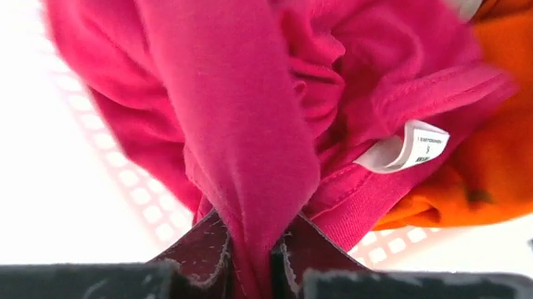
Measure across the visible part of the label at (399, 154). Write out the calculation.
Actual size: about 3.1 cm
Edge pixels: (374, 172), (439, 128)
Size in the image = sqrt((439 - 374)^2 + (172 - 128)^2) = 78 px
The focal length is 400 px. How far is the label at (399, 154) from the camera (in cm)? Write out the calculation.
Distance from the camera = focal length * actual size / size in the image = 400 * 3.1 / 78 = 15.9 cm
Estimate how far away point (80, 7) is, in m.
0.159
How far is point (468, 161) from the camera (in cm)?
18.4
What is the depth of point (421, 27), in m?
0.172
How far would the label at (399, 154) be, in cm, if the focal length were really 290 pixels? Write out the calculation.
Distance from the camera = focal length * actual size / size in the image = 290 * 3.1 / 78 = 11.5 cm
